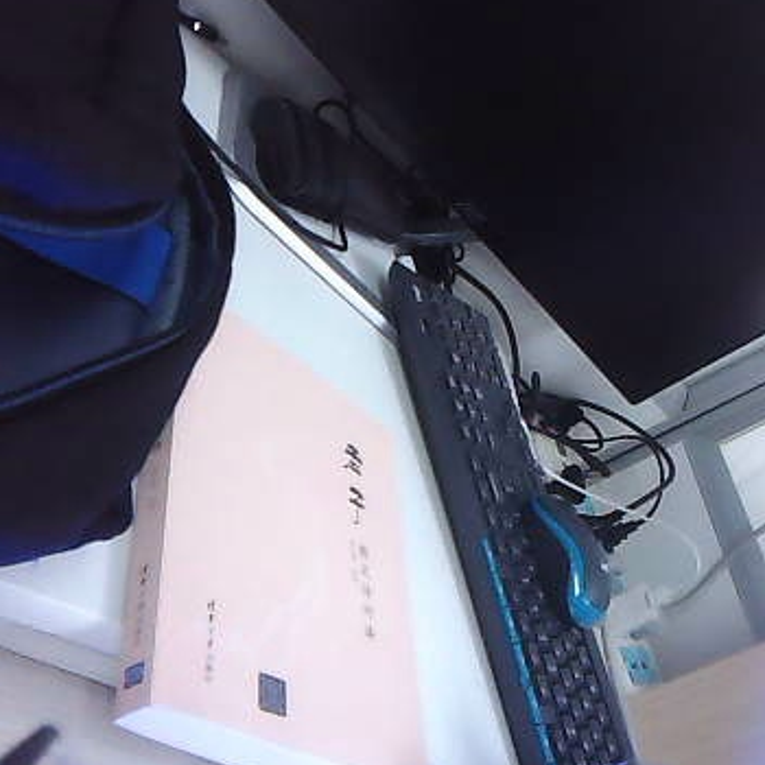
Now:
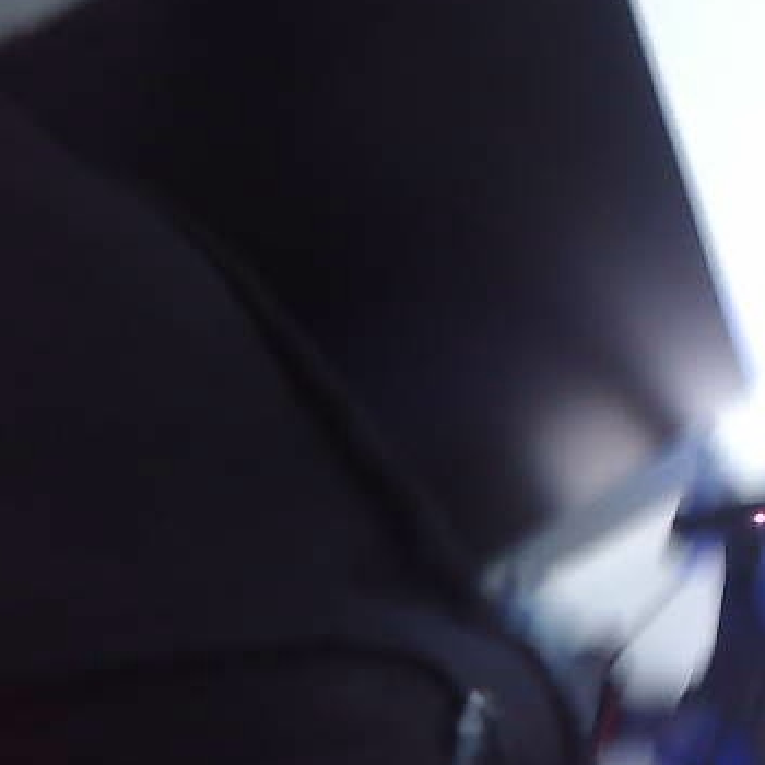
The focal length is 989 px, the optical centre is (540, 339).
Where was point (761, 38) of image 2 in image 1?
out of view
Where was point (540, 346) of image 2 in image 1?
[757, 174]
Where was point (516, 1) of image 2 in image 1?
out of view
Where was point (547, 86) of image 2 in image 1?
out of view
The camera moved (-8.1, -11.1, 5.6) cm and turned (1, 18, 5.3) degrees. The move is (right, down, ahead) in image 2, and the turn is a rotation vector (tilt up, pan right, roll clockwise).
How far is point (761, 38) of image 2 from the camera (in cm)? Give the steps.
In image 1: out of view, so can't triangulate
Depth ≈ 65.6 cm
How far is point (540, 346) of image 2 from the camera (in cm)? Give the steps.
In image 1: (757, 174)
Lens distortion: small
Corrected for the turn = (757, 174) rotated by (-1, -18, -5.3) degrees = (428, 190)
Disparity in y = 190 - 346 = -156 px
Pixels from centre = 190 - 339 = -149 px
Depth = (focal length × move down - pixels from centre × move ahead) / disparity = (989 × (-11.1) - (-149) × 5.6) / (-156) = (-10977.9 - (-834.4)) / (-156) = -10143.5 / (-156) = 65.0 cm
